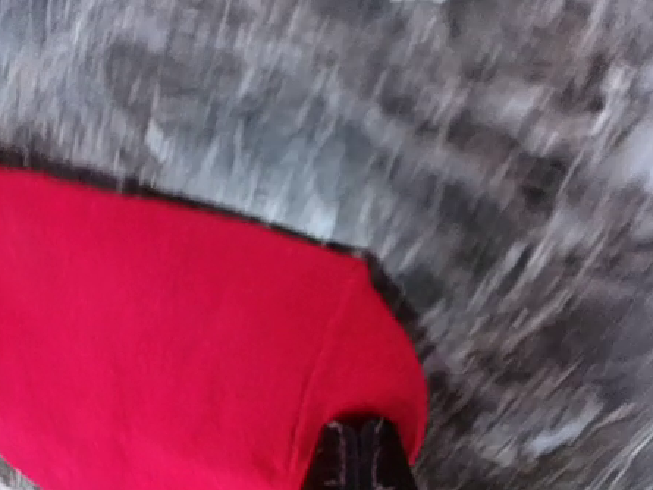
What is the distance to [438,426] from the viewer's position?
3.33 inches

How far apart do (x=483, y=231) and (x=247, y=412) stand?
53mm

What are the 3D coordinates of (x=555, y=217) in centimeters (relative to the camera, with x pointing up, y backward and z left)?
(0.4, -6.8, -3.3)

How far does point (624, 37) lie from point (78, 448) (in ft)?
0.45

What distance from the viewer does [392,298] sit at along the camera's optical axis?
0.08 m

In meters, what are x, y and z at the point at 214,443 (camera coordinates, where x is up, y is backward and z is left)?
(-0.039, -0.092, 0.022)

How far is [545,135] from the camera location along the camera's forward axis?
0.214ft

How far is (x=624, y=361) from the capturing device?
71 mm

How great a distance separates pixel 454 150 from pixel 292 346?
0.04 meters

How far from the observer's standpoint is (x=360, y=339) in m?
0.08

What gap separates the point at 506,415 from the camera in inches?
3.16

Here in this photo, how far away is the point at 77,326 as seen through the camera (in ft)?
0.31

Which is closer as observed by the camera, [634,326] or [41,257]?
[634,326]

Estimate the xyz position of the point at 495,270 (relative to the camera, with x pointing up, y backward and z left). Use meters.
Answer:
(-0.004, -0.073, -0.026)

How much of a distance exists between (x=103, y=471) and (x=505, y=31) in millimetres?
126

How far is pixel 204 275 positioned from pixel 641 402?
79 mm

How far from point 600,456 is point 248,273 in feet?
0.24

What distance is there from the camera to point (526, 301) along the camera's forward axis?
0.07m

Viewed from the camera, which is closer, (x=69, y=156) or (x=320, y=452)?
(x=320, y=452)

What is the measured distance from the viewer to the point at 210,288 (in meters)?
0.08
